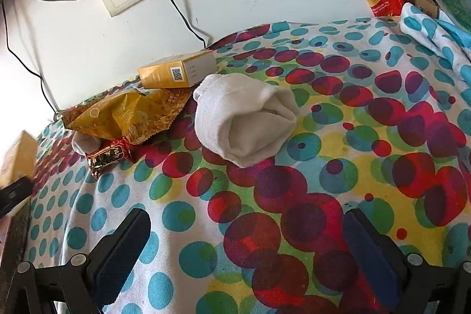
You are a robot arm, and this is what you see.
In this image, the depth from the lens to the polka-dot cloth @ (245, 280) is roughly 10.9 cm.
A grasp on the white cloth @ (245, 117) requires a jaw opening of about 6.7 cm.
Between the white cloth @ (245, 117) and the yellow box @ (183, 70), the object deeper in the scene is the yellow box.
